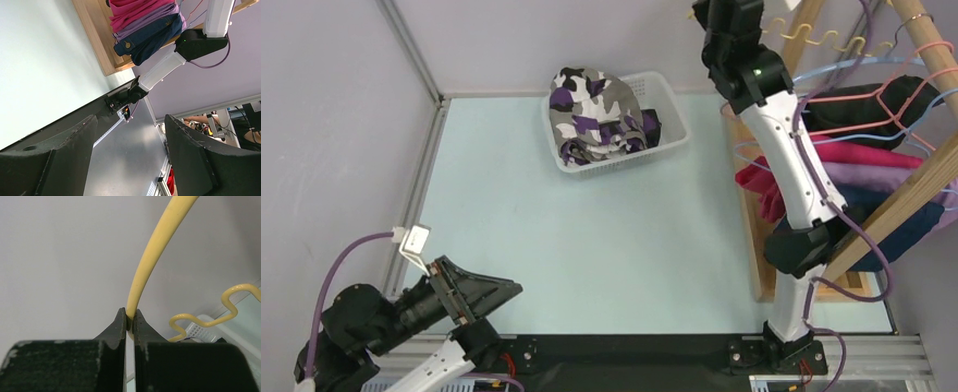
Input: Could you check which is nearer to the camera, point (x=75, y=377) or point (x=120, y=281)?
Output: Point (x=75, y=377).
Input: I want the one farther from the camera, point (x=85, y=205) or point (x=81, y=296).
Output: Point (x=81, y=296).
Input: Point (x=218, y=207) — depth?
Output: 366 millimeters.
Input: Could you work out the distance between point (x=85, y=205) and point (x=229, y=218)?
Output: 338 millimeters.
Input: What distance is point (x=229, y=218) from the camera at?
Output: 386 millimeters.
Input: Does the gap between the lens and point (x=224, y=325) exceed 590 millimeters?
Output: No.
